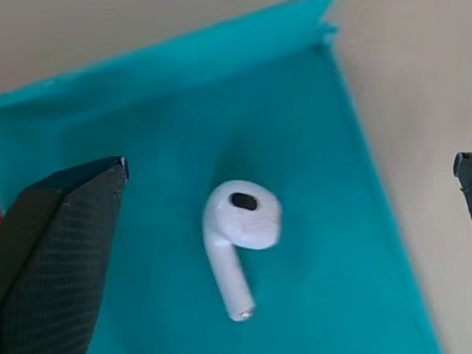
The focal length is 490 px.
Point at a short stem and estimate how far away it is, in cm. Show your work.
Location: (229, 280)
Opposite edges: (215, 235), (244, 318)
Size in pixels = √((244 - 215)² + (318 - 235)²) = 88 px
True size ≈ 2.9 cm
Depth = focal length × true size / size in pixels = 490 × 2.9 / 88 = 16.1 cm
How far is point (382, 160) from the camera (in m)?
0.164
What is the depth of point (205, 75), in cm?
16.3
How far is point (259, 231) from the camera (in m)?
0.150
